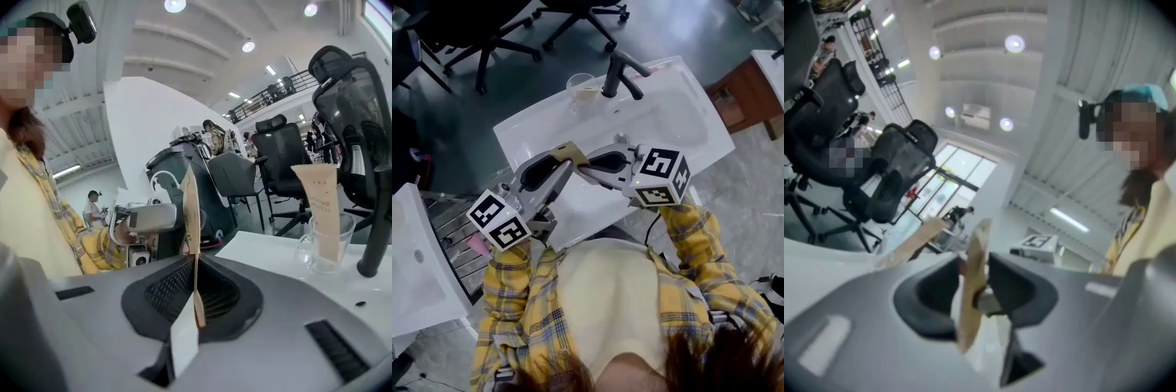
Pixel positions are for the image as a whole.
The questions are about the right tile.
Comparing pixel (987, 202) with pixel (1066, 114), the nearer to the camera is pixel (1066, 114).
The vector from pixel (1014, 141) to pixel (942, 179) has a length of 3.76 metres.
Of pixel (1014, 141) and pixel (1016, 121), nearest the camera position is pixel (1016, 121).
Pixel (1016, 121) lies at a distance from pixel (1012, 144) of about 1.07 metres.
